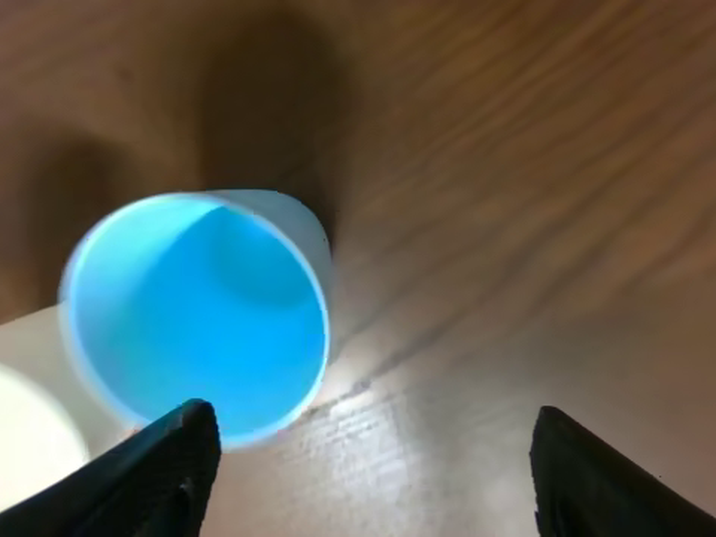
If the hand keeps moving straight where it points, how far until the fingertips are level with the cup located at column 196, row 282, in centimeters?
11.1
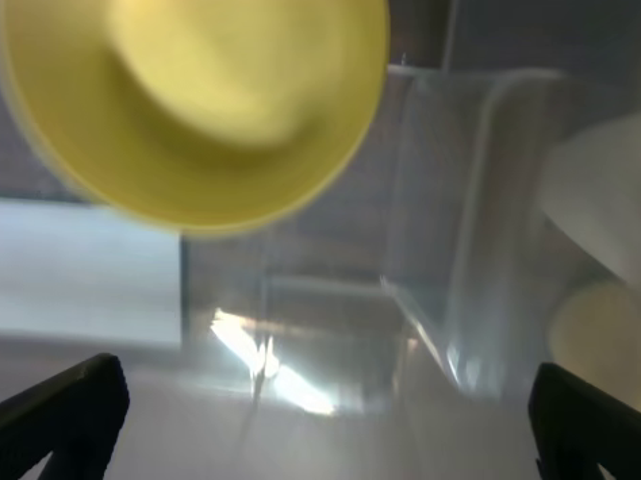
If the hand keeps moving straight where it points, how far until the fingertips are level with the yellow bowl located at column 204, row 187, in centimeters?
9.1
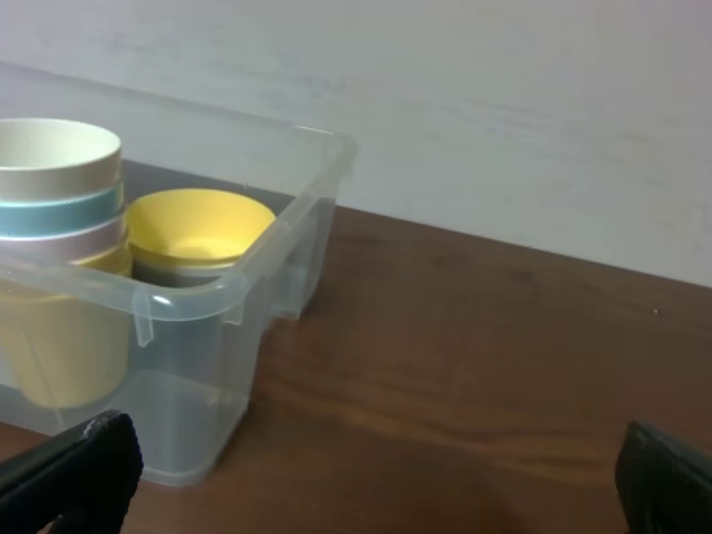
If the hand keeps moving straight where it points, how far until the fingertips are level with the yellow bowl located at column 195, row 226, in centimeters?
32.4
